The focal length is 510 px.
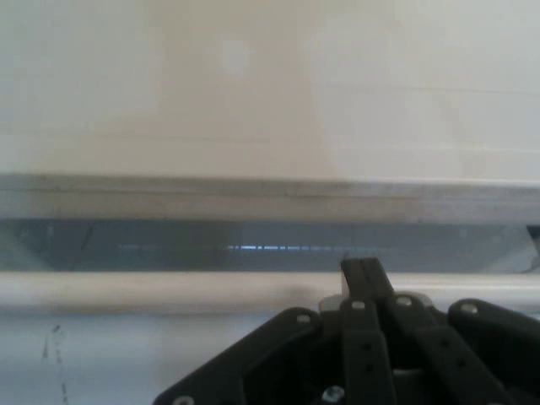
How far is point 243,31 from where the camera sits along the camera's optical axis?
0.28 metres

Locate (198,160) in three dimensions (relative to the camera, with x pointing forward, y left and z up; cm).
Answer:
(24.2, 3.4, 2.0)

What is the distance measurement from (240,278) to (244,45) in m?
0.13

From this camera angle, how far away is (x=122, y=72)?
0.26m

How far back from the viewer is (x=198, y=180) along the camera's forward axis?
0.793 ft

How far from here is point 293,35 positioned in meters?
0.28

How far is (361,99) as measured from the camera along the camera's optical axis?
0.888 ft

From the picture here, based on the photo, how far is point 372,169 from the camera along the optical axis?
0.25m

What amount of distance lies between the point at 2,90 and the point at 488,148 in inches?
9.62

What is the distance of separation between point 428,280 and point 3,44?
9.62 inches

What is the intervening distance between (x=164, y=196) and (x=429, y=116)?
0.14 metres

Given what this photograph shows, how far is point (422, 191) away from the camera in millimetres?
258

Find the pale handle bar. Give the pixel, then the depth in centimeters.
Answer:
(127, 291), 23.2 centimeters

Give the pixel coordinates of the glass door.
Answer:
[170,245]

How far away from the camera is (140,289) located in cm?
23.2

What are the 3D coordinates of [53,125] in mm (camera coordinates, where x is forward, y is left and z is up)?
(243, 103, 36)
